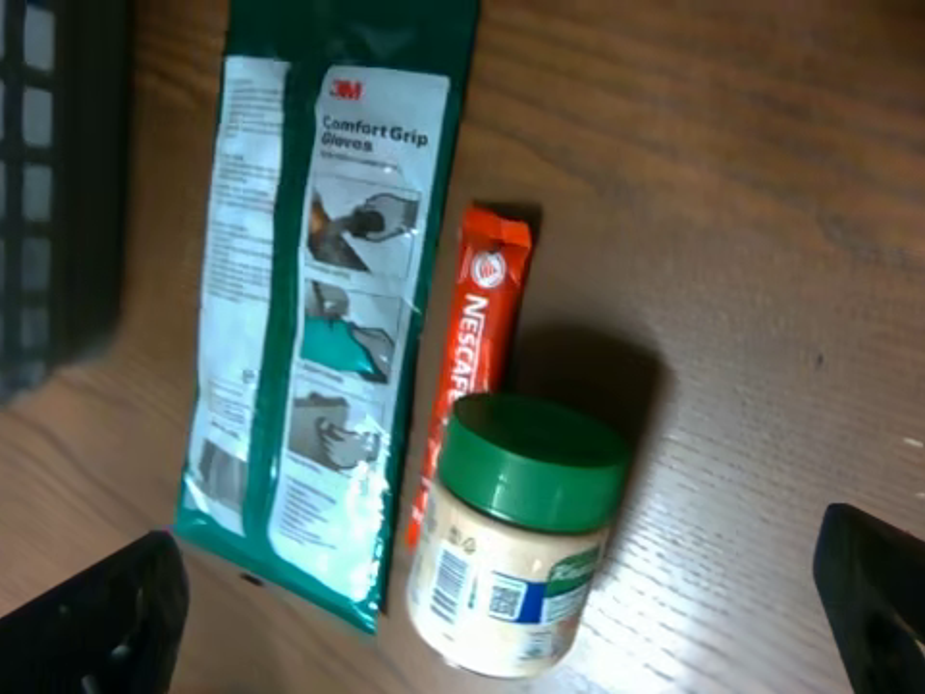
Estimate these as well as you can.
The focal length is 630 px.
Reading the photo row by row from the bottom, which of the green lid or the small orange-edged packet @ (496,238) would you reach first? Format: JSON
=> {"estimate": "the green lid"}
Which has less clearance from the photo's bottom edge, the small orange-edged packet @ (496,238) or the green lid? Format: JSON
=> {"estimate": "the green lid"}
